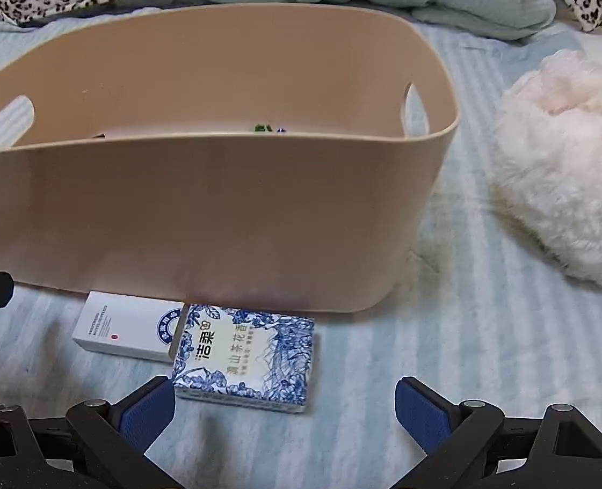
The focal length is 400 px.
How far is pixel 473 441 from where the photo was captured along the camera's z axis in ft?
0.233

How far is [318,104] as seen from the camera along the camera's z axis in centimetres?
30.3

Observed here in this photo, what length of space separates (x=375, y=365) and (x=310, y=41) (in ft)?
0.742

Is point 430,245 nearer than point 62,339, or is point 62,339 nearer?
point 62,339

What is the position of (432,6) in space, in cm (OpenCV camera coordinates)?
(24.6, -45.3, 63.1)

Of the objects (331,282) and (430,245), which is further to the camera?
(430,245)

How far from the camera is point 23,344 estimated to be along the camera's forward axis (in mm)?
189

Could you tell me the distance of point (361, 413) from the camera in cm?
17.5

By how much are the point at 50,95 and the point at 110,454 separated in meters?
0.315

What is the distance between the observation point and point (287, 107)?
307mm

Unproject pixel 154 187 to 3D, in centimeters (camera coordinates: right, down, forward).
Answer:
(-5.2, -2.1, 13.6)

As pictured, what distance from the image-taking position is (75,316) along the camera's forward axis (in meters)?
0.203

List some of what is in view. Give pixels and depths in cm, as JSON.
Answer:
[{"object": "white plush toy", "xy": [598, 182], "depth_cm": 19.9}, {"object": "tan plastic bin", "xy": [195, 213], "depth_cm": 14.6}, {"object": "white box", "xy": [126, 326], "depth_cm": 18.4}, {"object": "blue-and-white floral box", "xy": [245, 357], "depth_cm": 17.1}]

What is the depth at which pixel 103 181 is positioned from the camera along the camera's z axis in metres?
0.134

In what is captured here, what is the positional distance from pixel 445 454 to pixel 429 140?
94mm

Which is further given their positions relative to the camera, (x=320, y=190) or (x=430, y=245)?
(x=430, y=245)

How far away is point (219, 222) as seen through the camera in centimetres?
14.9

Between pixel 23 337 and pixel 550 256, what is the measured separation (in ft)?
1.144
